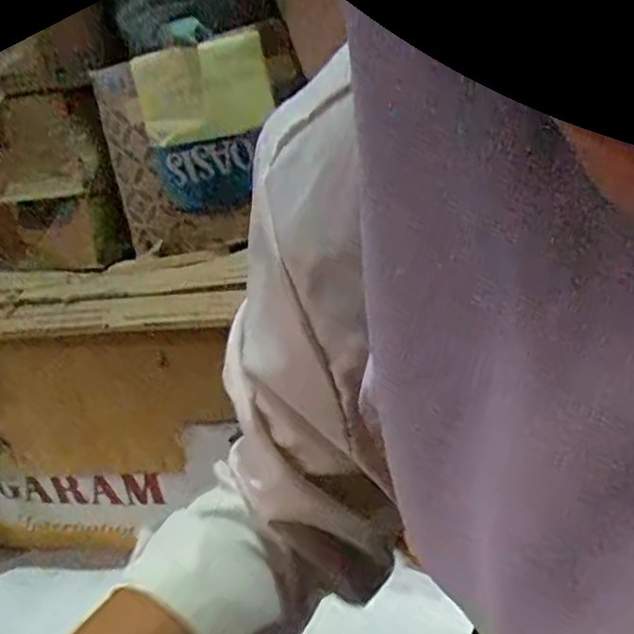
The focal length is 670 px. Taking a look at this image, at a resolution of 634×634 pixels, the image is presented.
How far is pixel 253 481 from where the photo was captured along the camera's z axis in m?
0.332

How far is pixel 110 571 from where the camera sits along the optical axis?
870 millimetres

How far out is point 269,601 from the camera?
1.106 ft

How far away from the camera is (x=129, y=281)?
0.702 meters

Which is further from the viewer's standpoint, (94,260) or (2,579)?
(2,579)

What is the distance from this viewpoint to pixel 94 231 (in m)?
0.783

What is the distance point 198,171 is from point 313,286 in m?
0.492

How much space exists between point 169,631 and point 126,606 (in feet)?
0.089

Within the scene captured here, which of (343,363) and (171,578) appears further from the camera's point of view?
(171,578)

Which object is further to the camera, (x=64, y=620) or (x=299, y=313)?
(x=64, y=620)

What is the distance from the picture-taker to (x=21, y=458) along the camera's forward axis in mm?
796

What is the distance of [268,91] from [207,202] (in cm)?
13.2

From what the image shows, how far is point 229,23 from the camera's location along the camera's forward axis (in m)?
0.635

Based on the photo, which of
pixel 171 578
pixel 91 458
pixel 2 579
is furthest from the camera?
pixel 2 579

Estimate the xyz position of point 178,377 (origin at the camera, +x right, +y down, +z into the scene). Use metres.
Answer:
(-0.150, 0.066, 0.731)

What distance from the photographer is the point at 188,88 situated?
668mm

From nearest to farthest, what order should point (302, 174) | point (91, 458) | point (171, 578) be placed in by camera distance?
point (302, 174), point (171, 578), point (91, 458)

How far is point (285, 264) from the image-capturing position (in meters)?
0.248

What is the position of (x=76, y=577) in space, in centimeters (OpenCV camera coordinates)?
(-30.9, 33.5, 86.6)

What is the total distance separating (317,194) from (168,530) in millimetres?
219

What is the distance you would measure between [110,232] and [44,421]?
9.15 inches

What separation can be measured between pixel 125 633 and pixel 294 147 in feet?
0.730

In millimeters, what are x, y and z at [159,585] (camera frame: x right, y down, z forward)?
(-76, 130, 327)
